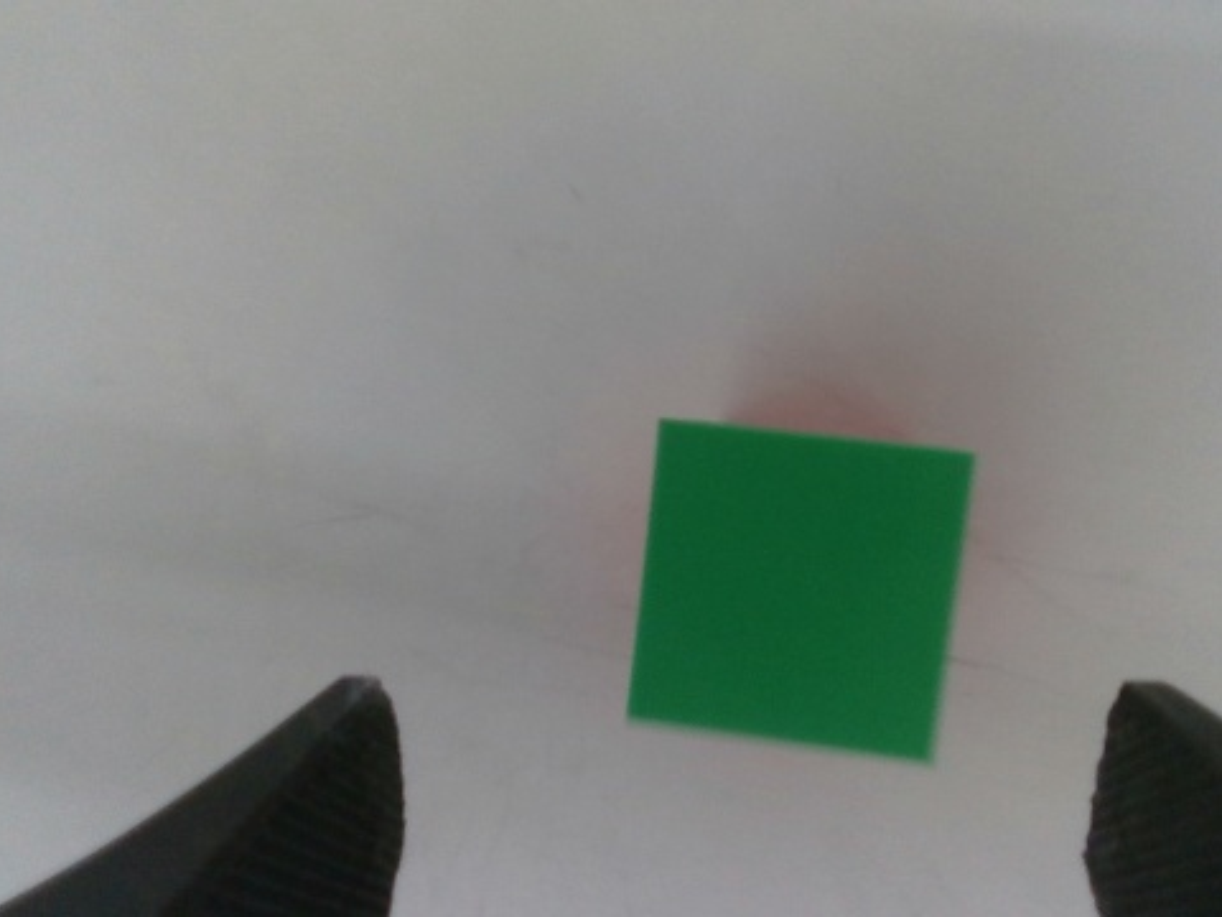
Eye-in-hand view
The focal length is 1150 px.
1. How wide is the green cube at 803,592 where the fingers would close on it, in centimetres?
Just about 4.9 centimetres.
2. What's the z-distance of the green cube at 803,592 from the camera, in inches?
The camera is 7.2 inches from the green cube at 803,592.
